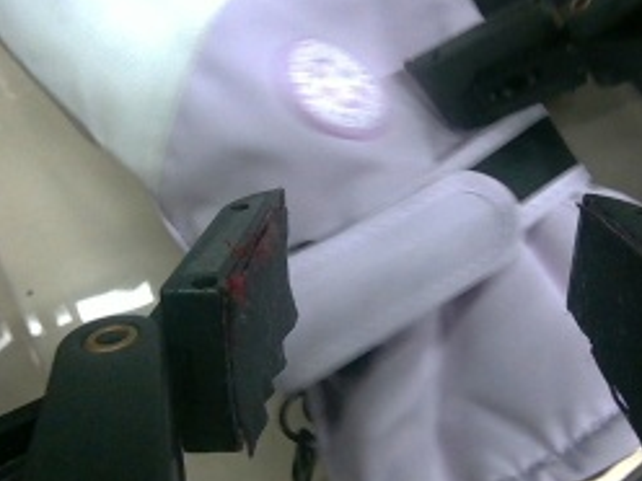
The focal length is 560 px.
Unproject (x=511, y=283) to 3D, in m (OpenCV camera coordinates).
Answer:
(0.040, 0.009, 0.116)

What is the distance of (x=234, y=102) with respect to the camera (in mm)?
127

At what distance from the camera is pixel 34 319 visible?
185 millimetres

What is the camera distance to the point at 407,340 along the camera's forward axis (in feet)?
0.396

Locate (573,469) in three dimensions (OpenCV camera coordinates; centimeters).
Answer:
(5.8, 5.3, 12.6)

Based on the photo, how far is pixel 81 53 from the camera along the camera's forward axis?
5.56 inches

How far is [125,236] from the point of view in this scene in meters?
0.199

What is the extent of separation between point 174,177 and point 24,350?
9.1cm

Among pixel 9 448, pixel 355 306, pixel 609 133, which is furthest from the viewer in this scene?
pixel 609 133

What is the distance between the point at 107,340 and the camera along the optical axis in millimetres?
70

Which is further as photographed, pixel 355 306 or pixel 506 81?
pixel 506 81

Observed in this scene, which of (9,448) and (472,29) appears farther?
(472,29)

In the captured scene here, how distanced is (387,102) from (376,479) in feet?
0.280

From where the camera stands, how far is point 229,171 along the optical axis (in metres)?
0.121

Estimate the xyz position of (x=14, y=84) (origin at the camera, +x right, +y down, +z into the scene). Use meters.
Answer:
(-0.112, -0.058, 0.217)

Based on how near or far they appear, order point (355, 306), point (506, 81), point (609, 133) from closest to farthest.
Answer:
point (355, 306), point (506, 81), point (609, 133)

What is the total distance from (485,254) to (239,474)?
0.351 ft

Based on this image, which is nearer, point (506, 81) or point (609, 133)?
point (506, 81)

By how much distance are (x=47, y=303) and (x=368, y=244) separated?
0.123 m

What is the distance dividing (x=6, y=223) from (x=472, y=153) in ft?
0.504

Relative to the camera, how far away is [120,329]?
0.233 ft

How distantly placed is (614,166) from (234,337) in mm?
138

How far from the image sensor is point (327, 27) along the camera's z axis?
14.3 cm
